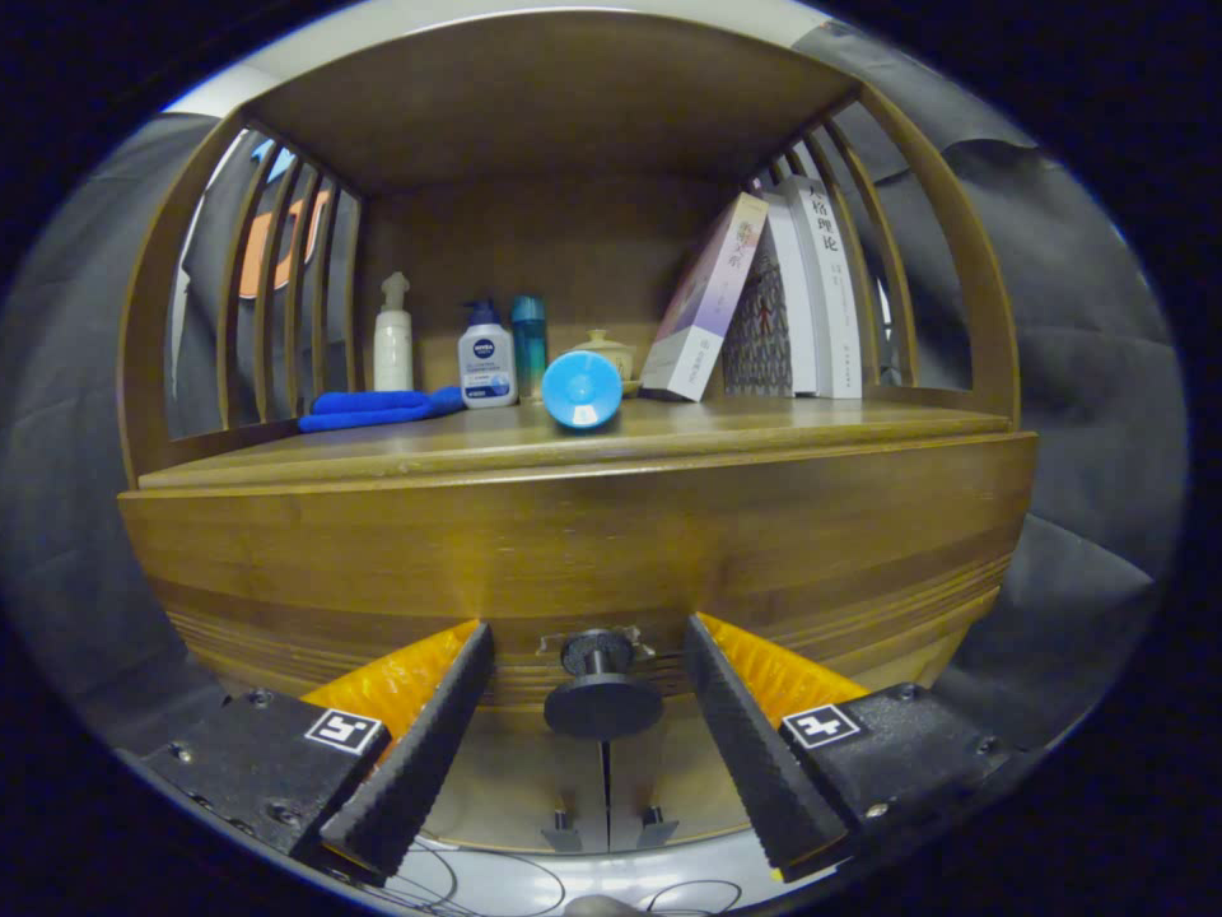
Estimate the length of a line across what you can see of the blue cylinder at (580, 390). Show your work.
Real size ≈ 3.1 cm
Edge pixels: (541, 390), (623, 390)
Apparent size = 623 - 541 = 82 px
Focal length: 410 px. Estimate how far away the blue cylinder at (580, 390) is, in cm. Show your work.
Depth = focal length × real size / apparent size = 410 × 3.1 / 82 = 15.5 cm
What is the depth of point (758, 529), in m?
0.14
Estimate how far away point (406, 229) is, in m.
0.41
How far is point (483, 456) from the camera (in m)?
0.13
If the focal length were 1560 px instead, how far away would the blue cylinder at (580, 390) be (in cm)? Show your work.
Depth = focal length × real size / apparent size = 1560 × 3.1 / 82 = 59.0 cm
